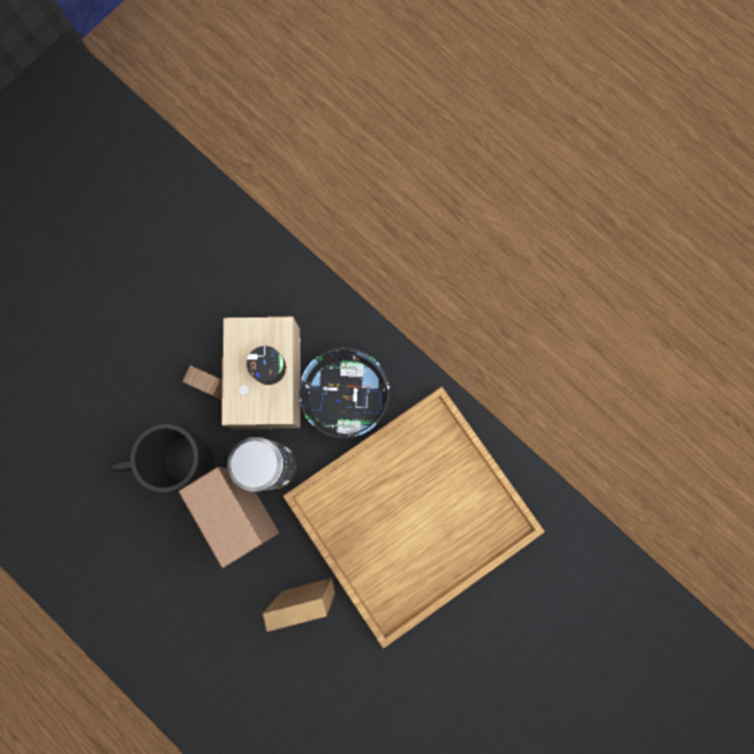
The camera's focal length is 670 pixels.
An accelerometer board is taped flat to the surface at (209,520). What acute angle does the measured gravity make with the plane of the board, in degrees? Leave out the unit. 90
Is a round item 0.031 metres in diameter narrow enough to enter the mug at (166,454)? Yes.
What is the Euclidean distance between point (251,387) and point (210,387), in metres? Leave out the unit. 0.050
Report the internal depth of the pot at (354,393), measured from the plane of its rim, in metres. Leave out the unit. 0.039
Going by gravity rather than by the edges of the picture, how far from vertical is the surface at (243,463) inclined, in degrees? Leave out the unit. 90
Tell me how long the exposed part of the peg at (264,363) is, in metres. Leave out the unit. 0.029
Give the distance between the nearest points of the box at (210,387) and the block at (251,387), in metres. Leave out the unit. 0.006
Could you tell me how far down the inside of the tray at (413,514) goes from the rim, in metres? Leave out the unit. 0.022
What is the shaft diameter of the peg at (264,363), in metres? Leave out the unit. 0.039
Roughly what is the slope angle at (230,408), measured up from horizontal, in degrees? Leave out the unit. 0
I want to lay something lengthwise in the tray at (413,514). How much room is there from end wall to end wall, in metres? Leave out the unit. 0.205
